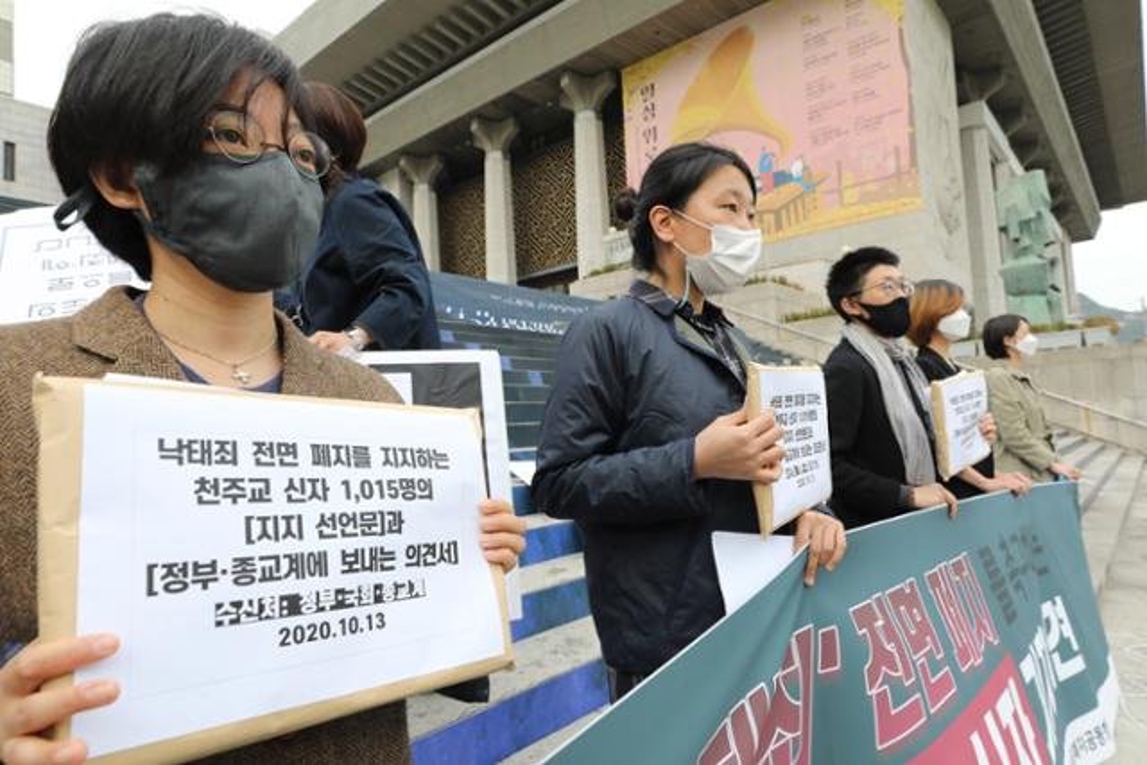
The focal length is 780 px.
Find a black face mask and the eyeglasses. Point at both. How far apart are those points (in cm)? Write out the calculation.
Black face mask: at (235, 219), depth ≈ 66.6 cm
Eyeglasses: at (255, 144), depth ≈ 68.6 cm
Gap in the image plane ≈ 7.1 cm
Depth gap = 68.6 − 66.6 = 2.0 cm
Distance = √(gap in the image plane² + depth gap²) = √(7.1² + 2.0²) = 7.4 cm
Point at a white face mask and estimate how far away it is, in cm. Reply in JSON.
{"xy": [721, 258], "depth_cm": 105.6}
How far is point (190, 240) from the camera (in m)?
0.66
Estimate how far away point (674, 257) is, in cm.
108.7
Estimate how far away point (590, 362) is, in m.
0.97
